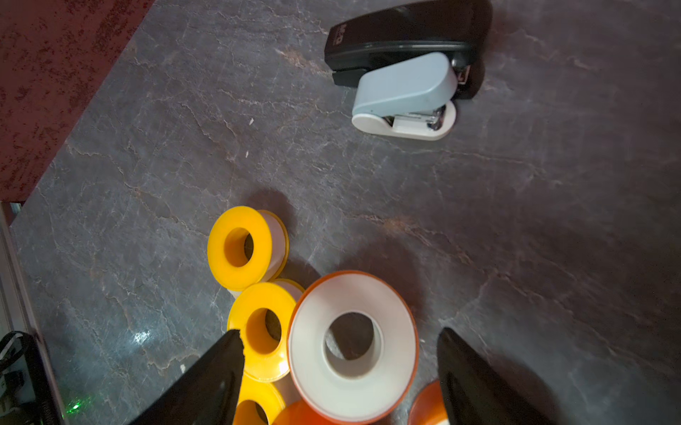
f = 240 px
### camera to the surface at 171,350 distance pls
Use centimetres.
21.2 centimetres

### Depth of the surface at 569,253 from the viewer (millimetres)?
132 millimetres

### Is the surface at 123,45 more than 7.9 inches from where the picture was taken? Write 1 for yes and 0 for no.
1

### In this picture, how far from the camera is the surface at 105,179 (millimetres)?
278 millimetres

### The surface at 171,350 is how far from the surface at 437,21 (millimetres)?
304 millimetres

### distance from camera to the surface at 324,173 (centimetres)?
18.8 centimetres

